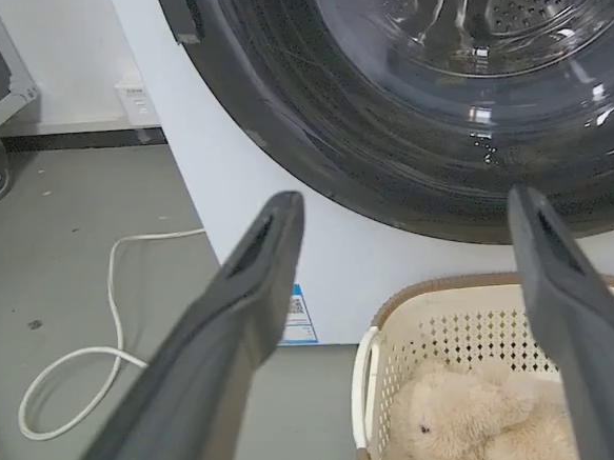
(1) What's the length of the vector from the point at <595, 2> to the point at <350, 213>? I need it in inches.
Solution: Approximately 11.1 inches.
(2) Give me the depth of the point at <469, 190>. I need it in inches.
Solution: I'd say 16.0 inches.
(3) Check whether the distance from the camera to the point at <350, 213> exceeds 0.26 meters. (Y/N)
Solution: Y
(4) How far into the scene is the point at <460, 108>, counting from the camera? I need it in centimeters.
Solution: Maybe 42.5 centimeters.
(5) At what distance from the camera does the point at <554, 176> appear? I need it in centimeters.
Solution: It's roughly 38.2 centimeters from the lens.
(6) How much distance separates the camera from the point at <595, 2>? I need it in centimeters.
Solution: Close to 35.4 centimeters.
